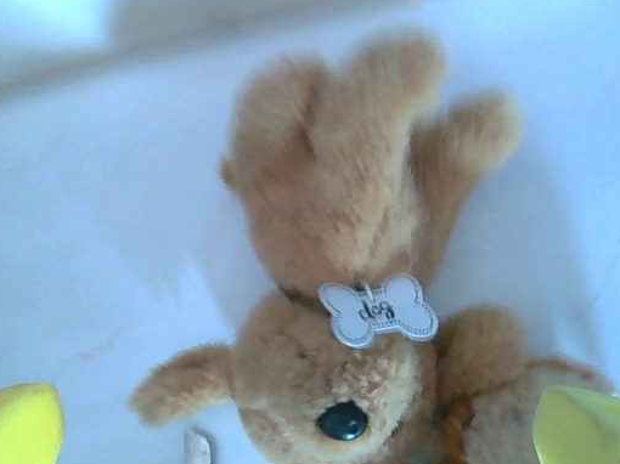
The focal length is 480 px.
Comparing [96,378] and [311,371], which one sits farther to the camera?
[96,378]

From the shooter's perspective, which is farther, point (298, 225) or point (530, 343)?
point (530, 343)

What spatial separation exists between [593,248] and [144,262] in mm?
314

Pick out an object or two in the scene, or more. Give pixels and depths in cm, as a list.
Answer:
- plush dog [344, 250]: 23.5 cm
- bone-shaped tag [377, 309]: 22.6 cm

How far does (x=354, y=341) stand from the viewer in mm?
212

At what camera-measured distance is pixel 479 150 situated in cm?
26.5

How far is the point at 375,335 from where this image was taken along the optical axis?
215 mm

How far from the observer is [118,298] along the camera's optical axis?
35.4cm

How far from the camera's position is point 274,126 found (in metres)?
0.255

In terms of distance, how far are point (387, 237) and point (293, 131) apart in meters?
0.074

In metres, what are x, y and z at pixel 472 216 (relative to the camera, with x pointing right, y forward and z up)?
(0.112, 0.333, 0.010)

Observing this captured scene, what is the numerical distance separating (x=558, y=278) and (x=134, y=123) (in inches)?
13.45

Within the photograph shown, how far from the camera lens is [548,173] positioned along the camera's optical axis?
334 millimetres

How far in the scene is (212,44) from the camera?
41.2 cm

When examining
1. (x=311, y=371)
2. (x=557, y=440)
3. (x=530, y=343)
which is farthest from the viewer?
(x=530, y=343)

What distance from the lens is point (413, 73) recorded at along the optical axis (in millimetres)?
238

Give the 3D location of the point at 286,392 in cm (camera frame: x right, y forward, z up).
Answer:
(-1.1, 21.7, -7.4)

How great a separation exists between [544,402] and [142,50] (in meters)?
0.430
